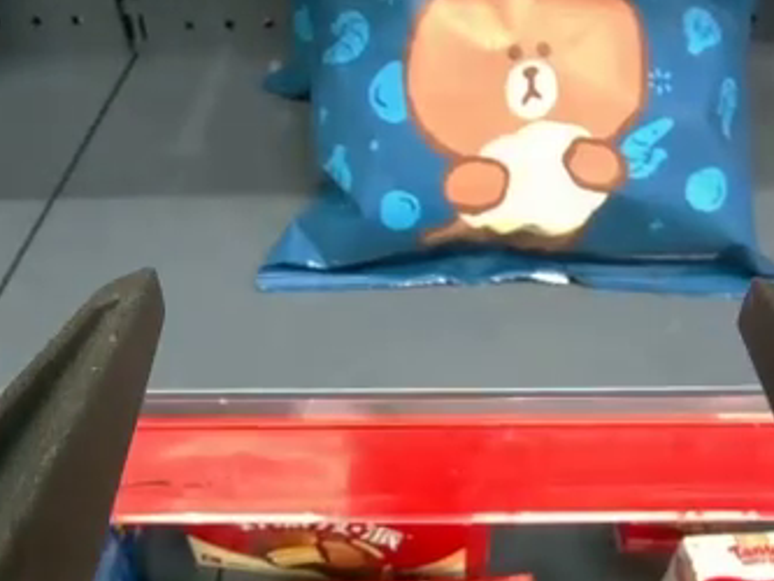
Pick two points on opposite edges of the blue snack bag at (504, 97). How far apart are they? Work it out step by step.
Real size: about 16.2 cm
Edge pixels: (314, 97), (744, 97)
Apparent size = 744 - 314 = 430 px
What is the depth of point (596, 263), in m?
0.306
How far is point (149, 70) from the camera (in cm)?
44.5
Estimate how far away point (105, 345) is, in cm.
10.0
